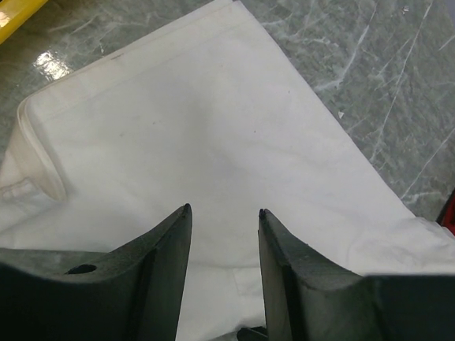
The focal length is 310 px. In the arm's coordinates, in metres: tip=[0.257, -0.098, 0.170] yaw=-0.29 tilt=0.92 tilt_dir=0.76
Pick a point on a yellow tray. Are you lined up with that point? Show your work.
Yellow tray: at (21, 3)
Where the gripper would land if lowered vertically: (136, 179)
Gap right in the image ~ -0.078 m
Gap up in the image ~ 0.114 m
Image right, in the arm's axes = (cos(yaw), sin(yaw)) = (cos(-0.29), sin(-0.29)) = (0.958, -0.286)
Image up, in the arm's axes = (-sin(yaw), cos(yaw)) = (0.286, 0.958)
Move = gap right * image right + gap up * image up = -0.078 * (0.958, -0.286) + 0.114 * (0.286, 0.958) = (-0.042, 0.132) m
Goal = tip + move = (0.257, -0.098) + (-0.042, 0.132) = (0.215, 0.034) m
Distance to move = sqrt((-0.042)**2 + 0.132**2) = 0.139 m
Lined up (within 0.02 m)? 0.139 >= 0.02, so no
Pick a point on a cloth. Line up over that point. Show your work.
Cloth: at (199, 115)
Where the gripper would land if lowered vertically: (136, 179)
Gap right in the image ~ 0.062 m
Gap up in the image ~ 0.060 m
Image right, in the arm's axes = (cos(yaw), sin(yaw)) = (cos(-0.29), sin(-0.29)) = (0.958, -0.286)
Image up, in the arm's axes = (-sin(yaw), cos(yaw)) = (0.286, 0.958)
Move = gap right * image right + gap up * image up = 0.062 * (0.958, -0.286) + 0.060 * (0.286, 0.958) = (0.077, 0.040) m
Goal = tip + move = (0.257, -0.098) + (0.077, 0.040) = (0.334, -0.058) m
Distance to move = sqrt(0.077**2 + 0.040**2) = 0.087 m
Lined up before the move (within 0.02 m)? 0.087 >= 0.02, so no
